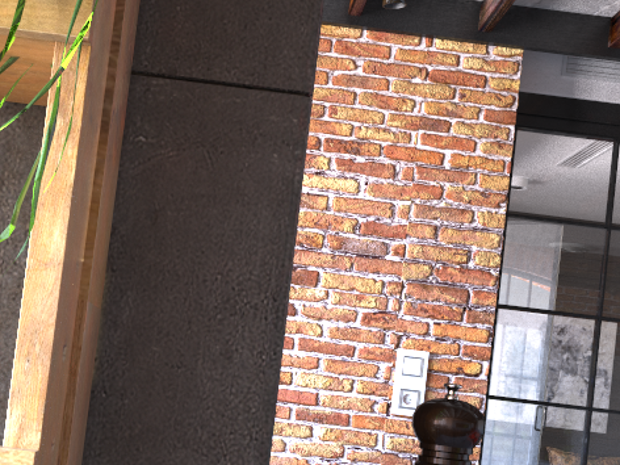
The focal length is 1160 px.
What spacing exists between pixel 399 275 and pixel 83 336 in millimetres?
3819

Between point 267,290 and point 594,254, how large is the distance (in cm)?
413

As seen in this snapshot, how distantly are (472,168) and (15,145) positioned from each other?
12.7 feet

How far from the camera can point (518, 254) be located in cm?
486

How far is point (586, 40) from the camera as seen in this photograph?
4.73 meters

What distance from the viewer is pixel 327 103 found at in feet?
15.3

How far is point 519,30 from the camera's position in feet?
15.5

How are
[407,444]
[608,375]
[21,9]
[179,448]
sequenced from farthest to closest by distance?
[608,375] → [407,444] → [179,448] → [21,9]

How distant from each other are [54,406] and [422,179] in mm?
3961

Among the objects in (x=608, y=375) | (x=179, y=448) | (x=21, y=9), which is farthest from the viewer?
(x=608, y=375)

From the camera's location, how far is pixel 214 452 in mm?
913

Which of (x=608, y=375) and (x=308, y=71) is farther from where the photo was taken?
(x=608, y=375)

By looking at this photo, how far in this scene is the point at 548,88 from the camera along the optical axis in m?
4.92

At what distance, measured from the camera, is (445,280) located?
4.61 metres

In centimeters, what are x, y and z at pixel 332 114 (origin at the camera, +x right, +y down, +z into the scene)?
(9, -46, 466)

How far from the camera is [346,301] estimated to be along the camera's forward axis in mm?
4568

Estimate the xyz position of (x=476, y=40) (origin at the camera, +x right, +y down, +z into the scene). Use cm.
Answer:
(65, -75, 470)

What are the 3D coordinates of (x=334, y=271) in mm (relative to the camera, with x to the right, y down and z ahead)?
(94, 153, 4586)

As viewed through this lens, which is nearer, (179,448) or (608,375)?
(179,448)

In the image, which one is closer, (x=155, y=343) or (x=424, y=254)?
(x=155, y=343)

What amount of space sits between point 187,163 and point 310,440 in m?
3.65

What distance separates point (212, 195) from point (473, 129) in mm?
3848

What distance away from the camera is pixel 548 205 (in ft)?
16.1
